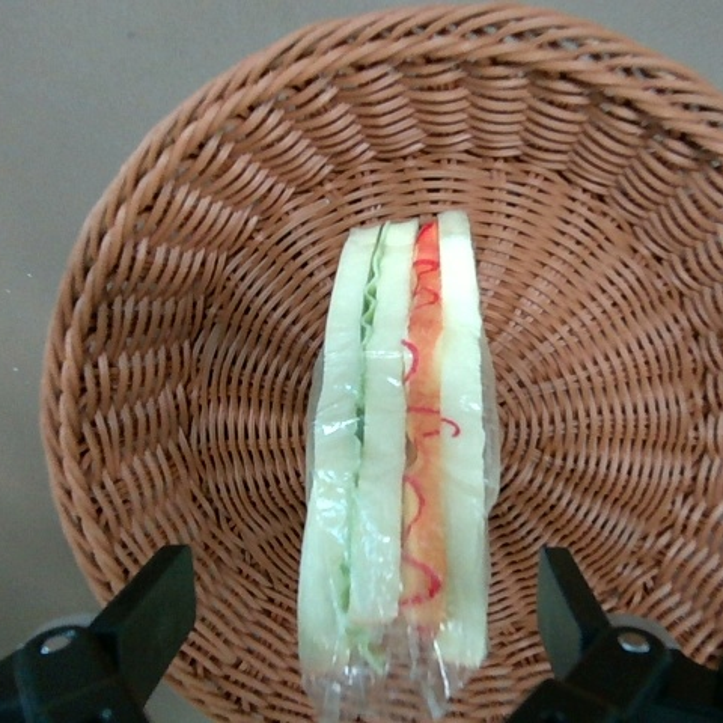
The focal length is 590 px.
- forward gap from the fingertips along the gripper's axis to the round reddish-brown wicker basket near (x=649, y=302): 8.5 centimeters
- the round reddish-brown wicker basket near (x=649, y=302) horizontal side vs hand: right
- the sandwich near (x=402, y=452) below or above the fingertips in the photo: above
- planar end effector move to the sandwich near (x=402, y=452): right by 0.9 centimeters, up by 3.1 centimeters
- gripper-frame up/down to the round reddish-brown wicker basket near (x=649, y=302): up by 6.7 centimeters
